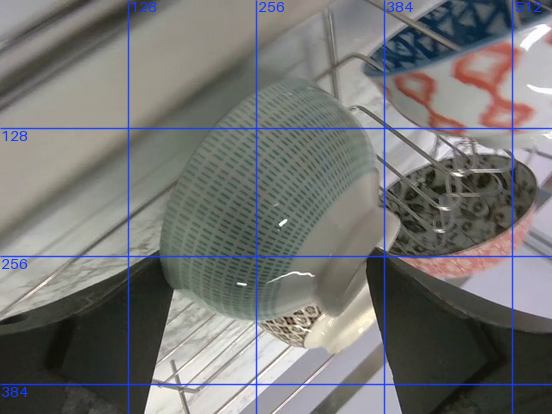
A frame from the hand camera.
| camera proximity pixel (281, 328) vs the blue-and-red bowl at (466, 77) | The blue-and-red bowl at (466, 77) |
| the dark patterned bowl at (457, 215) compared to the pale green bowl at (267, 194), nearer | The pale green bowl |
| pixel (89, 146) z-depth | 0.137 metres |
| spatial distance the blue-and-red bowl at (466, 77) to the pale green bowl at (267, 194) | 0.072 metres |
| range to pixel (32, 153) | 0.125 metres |
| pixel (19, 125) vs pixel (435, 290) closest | Pixel (435, 290) |
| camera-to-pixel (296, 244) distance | 0.112 metres |
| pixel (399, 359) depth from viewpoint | 0.111 metres |
